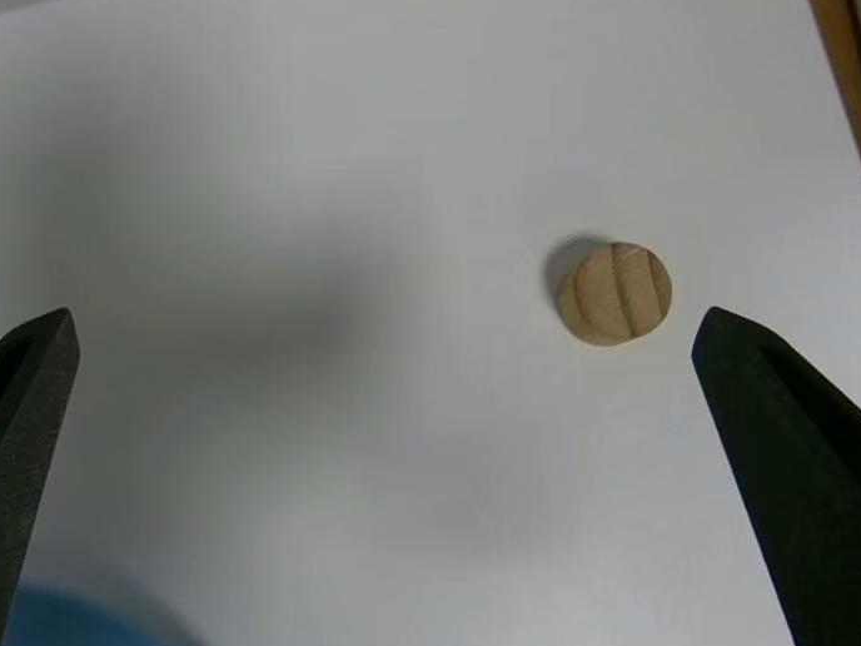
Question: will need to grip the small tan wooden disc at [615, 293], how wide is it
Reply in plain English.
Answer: 3.5 cm

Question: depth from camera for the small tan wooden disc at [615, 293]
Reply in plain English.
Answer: Around 26.2 cm.

